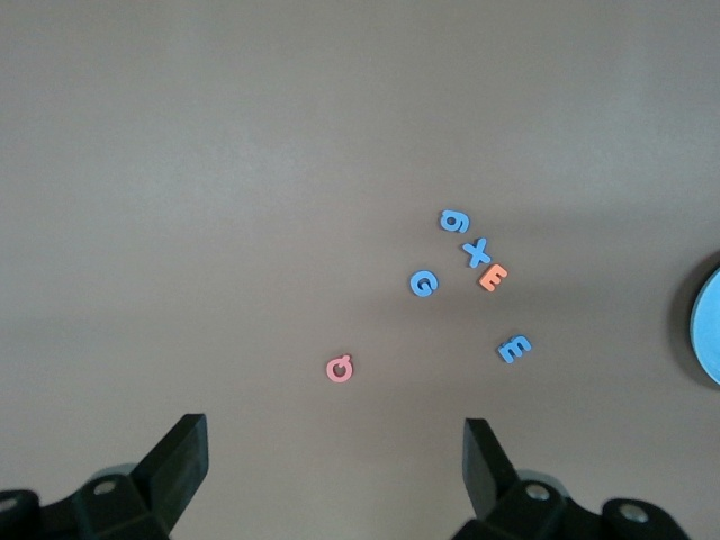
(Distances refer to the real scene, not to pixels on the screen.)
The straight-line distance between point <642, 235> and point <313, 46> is 46 cm.
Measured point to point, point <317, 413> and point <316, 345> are 9 cm apart.
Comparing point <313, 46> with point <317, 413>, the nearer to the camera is point <313, 46>.
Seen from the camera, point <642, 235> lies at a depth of 54 cm.
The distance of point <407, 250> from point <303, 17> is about 30 cm.
